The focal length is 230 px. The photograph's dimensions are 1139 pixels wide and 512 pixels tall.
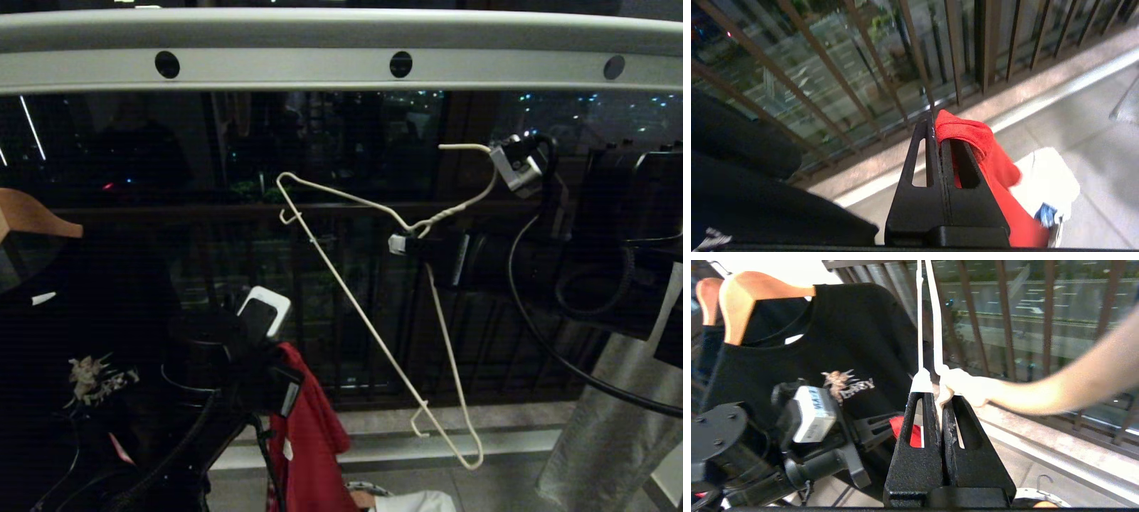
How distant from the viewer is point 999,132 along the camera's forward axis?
1.241m

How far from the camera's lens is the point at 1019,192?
770 millimetres
